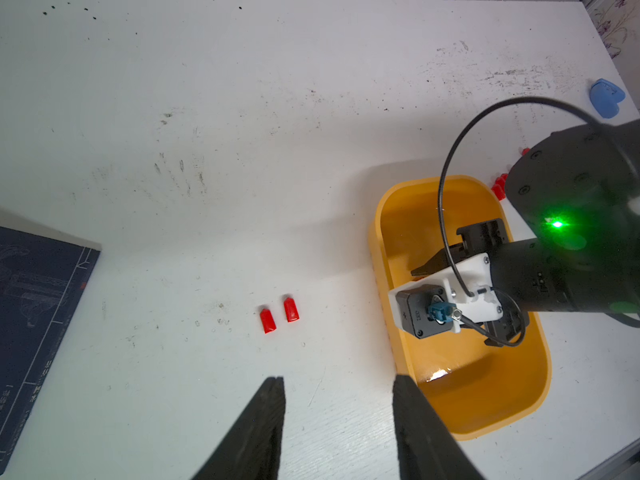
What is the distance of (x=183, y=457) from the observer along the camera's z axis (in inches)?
10.52

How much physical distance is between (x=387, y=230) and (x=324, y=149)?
0.132 meters

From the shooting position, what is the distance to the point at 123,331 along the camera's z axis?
11.14 inches

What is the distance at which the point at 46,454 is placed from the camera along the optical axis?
25.5 cm

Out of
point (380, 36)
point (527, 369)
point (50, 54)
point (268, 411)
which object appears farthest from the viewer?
point (380, 36)

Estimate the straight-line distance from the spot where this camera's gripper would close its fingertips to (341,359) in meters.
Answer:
0.224

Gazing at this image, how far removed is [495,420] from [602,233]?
214mm

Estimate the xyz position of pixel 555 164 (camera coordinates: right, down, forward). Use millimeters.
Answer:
(141, -43, 150)

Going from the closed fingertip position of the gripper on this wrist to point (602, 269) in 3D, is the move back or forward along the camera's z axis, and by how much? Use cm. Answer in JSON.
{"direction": "forward", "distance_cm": 4.4}

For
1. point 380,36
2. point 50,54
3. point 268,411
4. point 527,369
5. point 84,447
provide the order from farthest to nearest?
point 380,36
point 50,54
point 527,369
point 84,447
point 268,411

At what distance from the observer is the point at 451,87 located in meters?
0.420

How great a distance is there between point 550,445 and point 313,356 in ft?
1.051

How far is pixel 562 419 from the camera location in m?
0.327

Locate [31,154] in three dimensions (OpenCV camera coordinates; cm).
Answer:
(-30.2, -8.5, 30.7)

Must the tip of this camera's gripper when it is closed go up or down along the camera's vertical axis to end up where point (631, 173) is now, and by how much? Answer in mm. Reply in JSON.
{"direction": "up", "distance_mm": 79}

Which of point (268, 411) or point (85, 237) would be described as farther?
point (85, 237)

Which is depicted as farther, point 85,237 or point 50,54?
point 50,54

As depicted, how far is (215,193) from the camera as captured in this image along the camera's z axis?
0.326 metres

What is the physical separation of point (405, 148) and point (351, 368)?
0.937 ft

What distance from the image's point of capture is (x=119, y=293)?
290mm

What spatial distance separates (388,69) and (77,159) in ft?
1.364

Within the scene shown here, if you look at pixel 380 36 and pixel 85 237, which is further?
pixel 380 36

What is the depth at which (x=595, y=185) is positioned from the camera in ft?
0.425

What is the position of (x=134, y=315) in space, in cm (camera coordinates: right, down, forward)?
(-18.6, 7.1, 28.7)

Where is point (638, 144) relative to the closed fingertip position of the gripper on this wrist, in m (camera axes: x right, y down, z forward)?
(0.152, -0.094, 0.026)

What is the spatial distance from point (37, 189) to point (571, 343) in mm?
673

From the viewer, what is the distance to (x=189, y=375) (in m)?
0.282
